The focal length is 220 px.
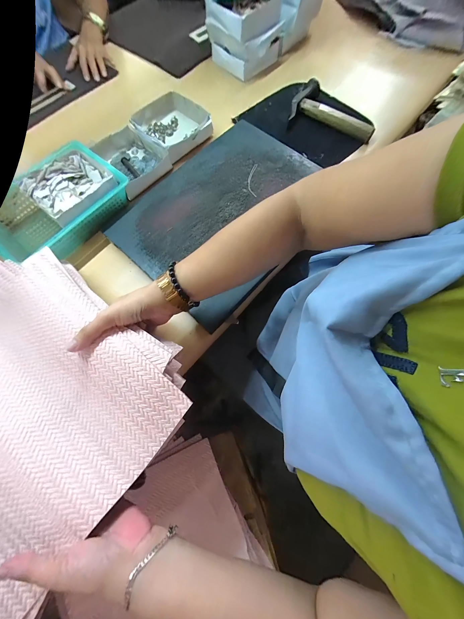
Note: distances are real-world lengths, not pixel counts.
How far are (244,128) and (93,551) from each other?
713mm

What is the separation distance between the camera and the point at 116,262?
424 mm

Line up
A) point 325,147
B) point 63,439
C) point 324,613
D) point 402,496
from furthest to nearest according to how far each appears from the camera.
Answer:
point 325,147
point 63,439
point 324,613
point 402,496

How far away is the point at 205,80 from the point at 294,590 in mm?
1049

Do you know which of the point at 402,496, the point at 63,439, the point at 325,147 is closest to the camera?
the point at 402,496

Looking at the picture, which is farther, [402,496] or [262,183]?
[262,183]

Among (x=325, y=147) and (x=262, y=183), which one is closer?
(x=262, y=183)

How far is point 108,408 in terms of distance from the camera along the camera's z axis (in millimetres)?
281

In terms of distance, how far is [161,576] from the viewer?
0.698 feet

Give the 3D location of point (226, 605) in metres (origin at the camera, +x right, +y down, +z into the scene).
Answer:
(-0.005, 0.285, 0.210)

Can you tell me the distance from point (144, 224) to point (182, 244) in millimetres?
88

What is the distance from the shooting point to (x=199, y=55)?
0.61 meters

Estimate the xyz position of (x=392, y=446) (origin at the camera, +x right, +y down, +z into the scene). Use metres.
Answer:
(0.097, 0.082, 0.131)

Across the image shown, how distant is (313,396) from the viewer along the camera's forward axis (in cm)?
19.8

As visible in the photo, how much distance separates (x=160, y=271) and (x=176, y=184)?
0.19 metres

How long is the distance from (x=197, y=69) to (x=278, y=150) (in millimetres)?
429

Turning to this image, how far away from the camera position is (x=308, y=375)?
21.1 centimetres

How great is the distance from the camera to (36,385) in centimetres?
29.7

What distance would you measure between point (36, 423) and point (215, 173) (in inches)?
19.78

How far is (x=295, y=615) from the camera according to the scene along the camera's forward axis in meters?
0.21

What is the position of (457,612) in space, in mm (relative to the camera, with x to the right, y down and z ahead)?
(115, 155, 112)

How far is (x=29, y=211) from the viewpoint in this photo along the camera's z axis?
44.5cm
